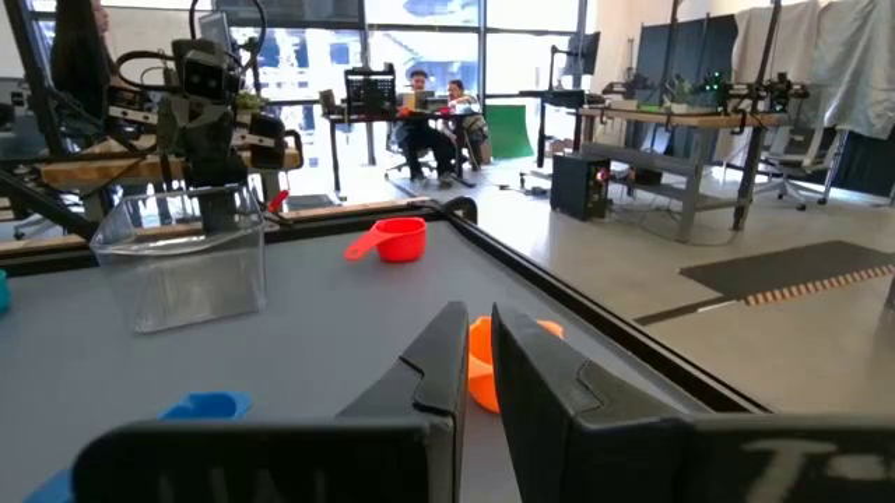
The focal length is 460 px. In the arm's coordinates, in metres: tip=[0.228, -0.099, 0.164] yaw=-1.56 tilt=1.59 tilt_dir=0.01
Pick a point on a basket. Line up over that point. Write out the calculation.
Basket: pixel (183, 263)
Spot straight below the gripper: below the image
Error right in the image ≈ -0.270 m
Error up in the image ≈ 0.325 m
Image right, in the arm's axes = (cos(yaw), sin(yaw)) = (cos(-1.56), sin(-1.56)) = (0.011, -1.000)
Image up, in the arm's axes = (-sin(yaw), cos(yaw)) = (1.000, 0.011)
Move = error right * image right + error up * image up = -0.270 * (0.011, -1.000) + 0.325 * (1.000, 0.011) = (0.322, 0.274) m
New position = tip + move = (0.228, -0.099) + (0.322, 0.274) = (0.550, 0.175) m
Distance to move = sqrt(0.322^2 + 0.274^2) = 0.423 m
Already lined up (within 0.02 m)? 0.423 >= 0.02, so no
